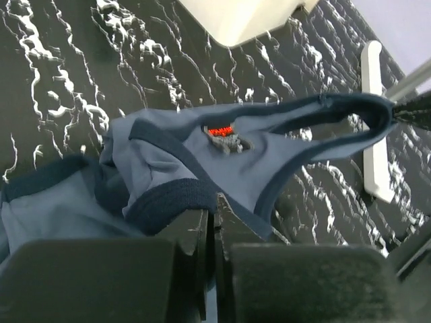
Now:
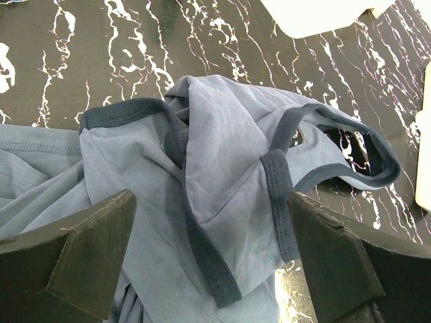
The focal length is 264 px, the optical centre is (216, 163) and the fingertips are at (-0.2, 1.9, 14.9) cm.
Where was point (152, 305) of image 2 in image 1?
out of view
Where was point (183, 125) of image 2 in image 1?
[112, 173]
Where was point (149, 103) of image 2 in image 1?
[73, 161]
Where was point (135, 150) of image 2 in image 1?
[62, 212]
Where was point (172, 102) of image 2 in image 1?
[106, 146]
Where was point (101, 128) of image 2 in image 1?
[23, 197]
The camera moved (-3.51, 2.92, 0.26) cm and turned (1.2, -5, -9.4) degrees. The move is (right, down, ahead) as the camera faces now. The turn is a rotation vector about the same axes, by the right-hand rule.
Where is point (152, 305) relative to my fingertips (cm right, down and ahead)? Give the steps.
Match in image 1: out of view, so can't triangulate
Depth ≈ 15.7 cm
Right of the camera ≈ -3.9 cm
Down from the camera ≈ 8.6 cm
From the fingertips = (right, down, depth) − fingertips = (-3.9, 8.6, 15.7) − (-0.2, 1.9, 14.9) = (-3.7, 6.7, 0.8) cm
If I closed now, would that point be between the fingertips? no
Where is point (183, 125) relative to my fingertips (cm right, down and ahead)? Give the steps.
Match in image 1: (112, 173)
Lens distortion: small
Without the rotation = (112, 173) rotated by (-1.2, 5, 9.4) degrees = (137, 163)
Shift in x = 137 − 183 = -46 px
Pixels from centre = 137 − 216 = -79 px
Depth = (focal length × move right − pixels from centre × move ahead) ÷ shift = (264 × (-3.51) − (-79) × 0.26) ÷ (-46) = (-926.64 − (-20.54)) ÷ (-46) = -906.1 ÷ (-46) = 19.7 cm
Right of the camera = (x − centre x) × depth ÷ focal length = (183 − 216) × 19.7 ÷ 264 = -2.5 cm
Down from the camera = (y − centre y) × depth ÷ focal length = (125 − 163) × 19.7 ÷ 264 = -2.8 cm
From the fingertips = (right, down, depth) − fingertips = (-2.5, -2.8, 19.7) − (-0.2, 1.9, 14.9) = (-2.3, -4.7, 4.8) cm
If I closed now, would that point be between the fingertips? no
